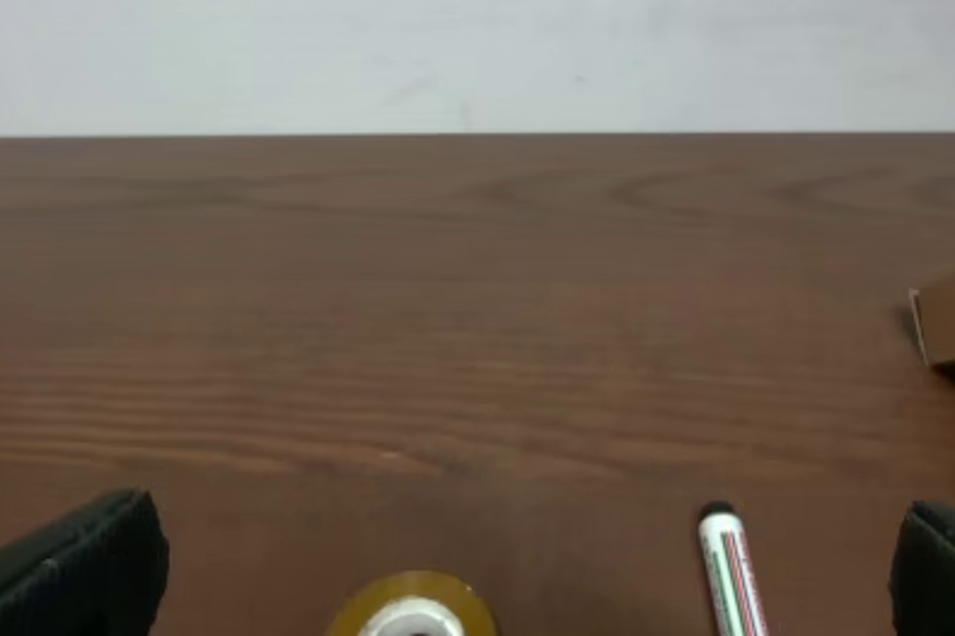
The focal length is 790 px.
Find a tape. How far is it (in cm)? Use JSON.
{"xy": [421, 600], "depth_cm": 25.2}
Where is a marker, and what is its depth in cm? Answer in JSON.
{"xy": [721, 533], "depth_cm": 27.5}
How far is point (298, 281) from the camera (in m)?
0.446
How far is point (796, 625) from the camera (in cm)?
26.2
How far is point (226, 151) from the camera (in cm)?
59.7
